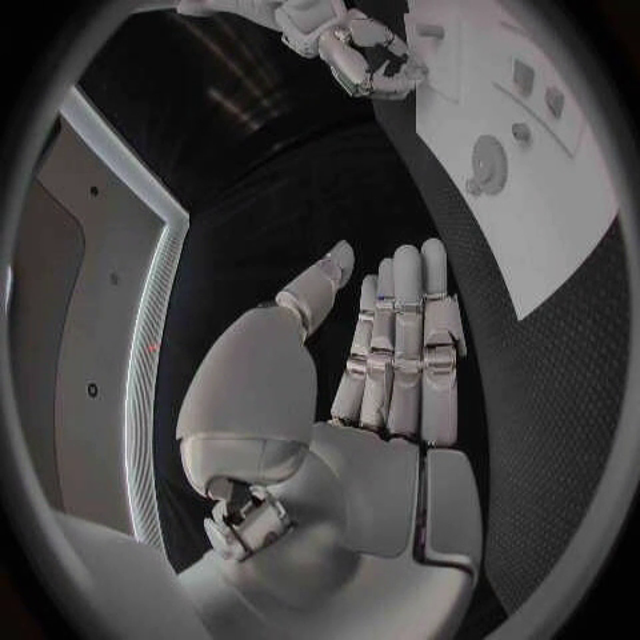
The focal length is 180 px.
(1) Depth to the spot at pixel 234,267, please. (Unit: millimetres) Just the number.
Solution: 925
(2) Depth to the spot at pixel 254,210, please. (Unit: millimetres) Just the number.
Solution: 1004
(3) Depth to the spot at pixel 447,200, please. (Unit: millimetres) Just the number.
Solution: 283
